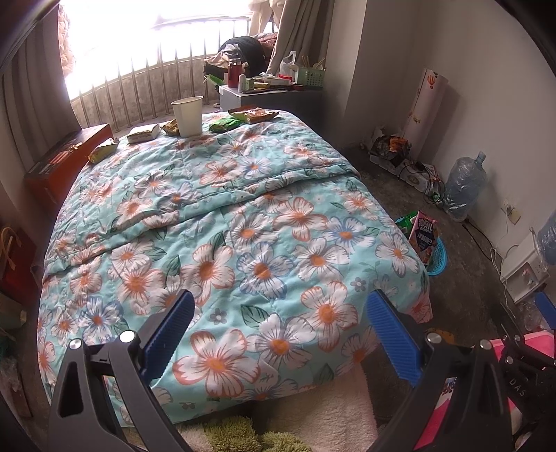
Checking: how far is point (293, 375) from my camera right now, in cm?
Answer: 17.5
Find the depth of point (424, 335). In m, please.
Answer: 0.065
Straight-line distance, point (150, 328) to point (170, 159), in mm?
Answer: 364
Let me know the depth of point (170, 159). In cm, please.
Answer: 34.9
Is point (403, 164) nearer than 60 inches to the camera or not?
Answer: yes
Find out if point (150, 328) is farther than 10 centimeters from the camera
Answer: no
